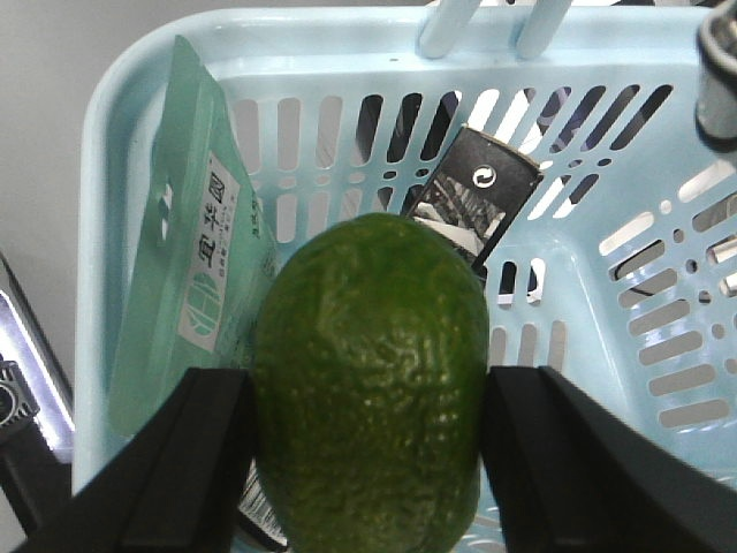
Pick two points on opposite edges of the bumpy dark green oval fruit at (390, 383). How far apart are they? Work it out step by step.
Physical size ≈ 4.6 cm
Edges: (253, 383), (484, 383)
Size in pixels = 484 − 253 = 231 px
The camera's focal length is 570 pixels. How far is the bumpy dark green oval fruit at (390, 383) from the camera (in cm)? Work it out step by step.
Depth = focal length × physical size / size in pixels = 570 × 4.6 / 231 = 11.4 cm
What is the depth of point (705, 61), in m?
0.132
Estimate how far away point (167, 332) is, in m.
0.161
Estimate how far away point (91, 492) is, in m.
0.076
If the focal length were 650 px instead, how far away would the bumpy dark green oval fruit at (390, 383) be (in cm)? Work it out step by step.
Depth = focal length × physical size / size in pixels = 650 × 4.6 / 231 = 12.9 cm
